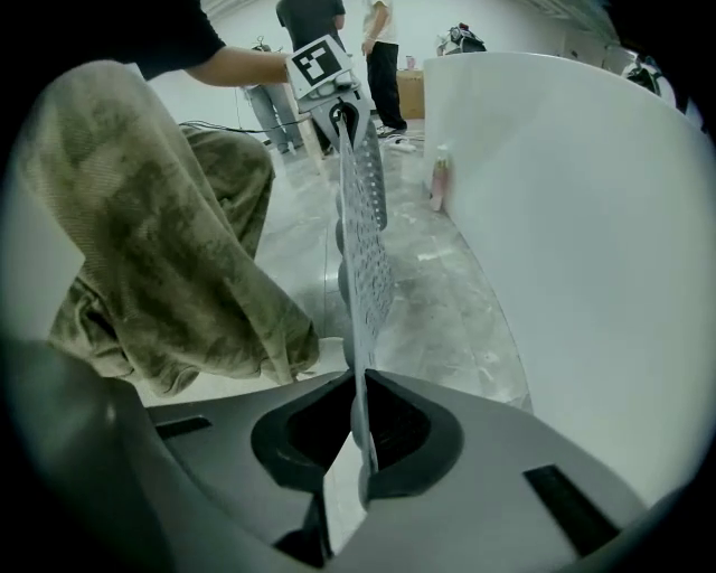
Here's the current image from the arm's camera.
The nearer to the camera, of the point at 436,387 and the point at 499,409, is the point at 499,409.
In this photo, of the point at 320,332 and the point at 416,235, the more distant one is the point at 416,235.
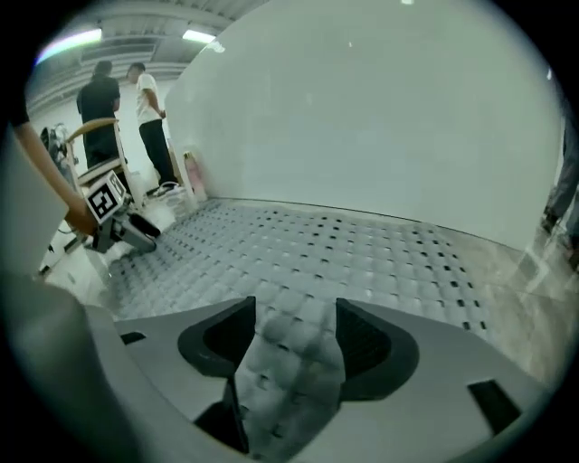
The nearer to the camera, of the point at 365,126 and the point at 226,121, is the point at 365,126.
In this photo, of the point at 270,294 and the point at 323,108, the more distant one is the point at 323,108.
